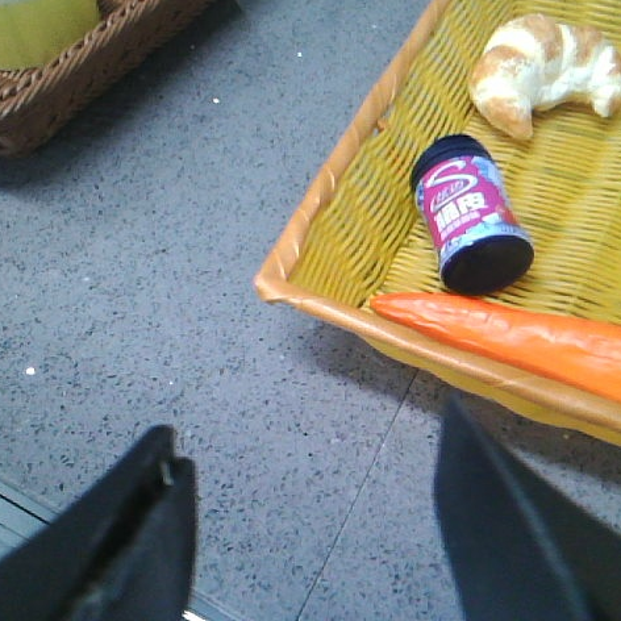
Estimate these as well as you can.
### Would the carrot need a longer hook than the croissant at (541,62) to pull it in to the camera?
No.

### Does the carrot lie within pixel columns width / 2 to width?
Yes.

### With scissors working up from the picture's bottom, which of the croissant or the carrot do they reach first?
The carrot.

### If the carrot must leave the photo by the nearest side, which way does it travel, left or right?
Right.

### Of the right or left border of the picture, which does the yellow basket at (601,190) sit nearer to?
Right.

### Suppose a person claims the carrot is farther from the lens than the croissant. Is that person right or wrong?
Wrong.

